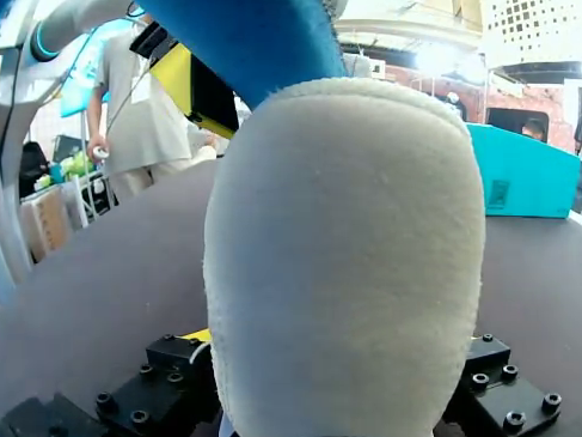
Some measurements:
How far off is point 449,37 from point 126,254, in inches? 268.8 inches
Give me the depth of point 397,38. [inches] 184.6 inches
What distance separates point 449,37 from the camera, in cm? 390.3 centimetres
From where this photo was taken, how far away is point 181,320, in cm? 15.3 centimetres
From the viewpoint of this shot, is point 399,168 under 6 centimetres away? yes
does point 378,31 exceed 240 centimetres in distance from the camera yes
